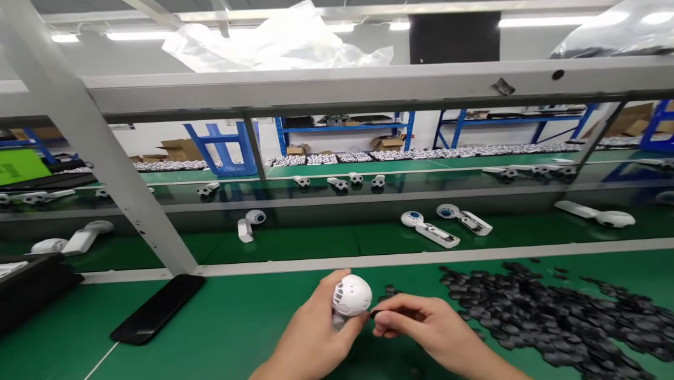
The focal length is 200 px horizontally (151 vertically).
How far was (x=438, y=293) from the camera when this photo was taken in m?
0.41

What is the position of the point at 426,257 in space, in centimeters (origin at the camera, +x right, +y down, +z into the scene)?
(22.5, 22.5, 51.4)

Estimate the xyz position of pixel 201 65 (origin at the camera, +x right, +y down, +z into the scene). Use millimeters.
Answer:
(-206, -250, 290)

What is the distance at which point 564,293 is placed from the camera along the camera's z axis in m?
0.41

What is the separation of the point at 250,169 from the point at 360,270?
105.9 cm

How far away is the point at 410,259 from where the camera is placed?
504 millimetres

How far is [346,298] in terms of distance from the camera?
0.26 metres

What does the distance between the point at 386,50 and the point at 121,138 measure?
14.453 feet

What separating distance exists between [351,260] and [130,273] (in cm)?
55.6

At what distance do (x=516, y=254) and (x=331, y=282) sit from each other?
520mm

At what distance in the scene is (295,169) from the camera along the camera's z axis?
2289 mm

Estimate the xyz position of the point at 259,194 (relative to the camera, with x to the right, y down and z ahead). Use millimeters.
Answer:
(-533, 44, 1338)

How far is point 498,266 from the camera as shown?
479 millimetres

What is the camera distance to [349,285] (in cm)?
27.6

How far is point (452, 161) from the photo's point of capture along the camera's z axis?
2.41 meters

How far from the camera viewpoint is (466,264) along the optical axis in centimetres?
48.7
